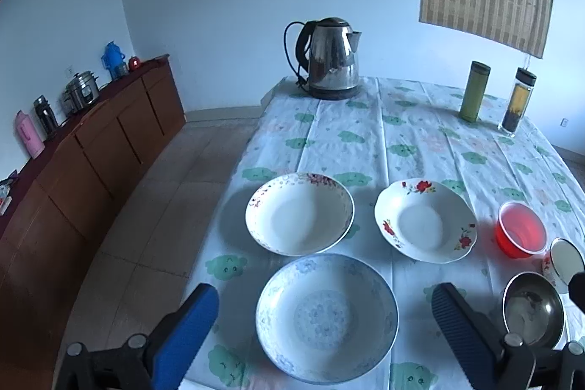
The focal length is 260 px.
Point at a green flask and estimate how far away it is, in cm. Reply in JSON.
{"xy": [474, 92], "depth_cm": 59.7}
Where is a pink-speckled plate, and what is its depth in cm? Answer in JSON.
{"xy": [300, 213], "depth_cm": 44.0}
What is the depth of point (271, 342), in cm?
28.1
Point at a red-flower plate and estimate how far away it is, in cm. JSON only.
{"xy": [425, 221], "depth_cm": 42.2}
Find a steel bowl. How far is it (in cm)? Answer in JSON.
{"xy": [533, 310], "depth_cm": 27.5}
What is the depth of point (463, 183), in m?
0.485
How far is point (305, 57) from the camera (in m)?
0.714
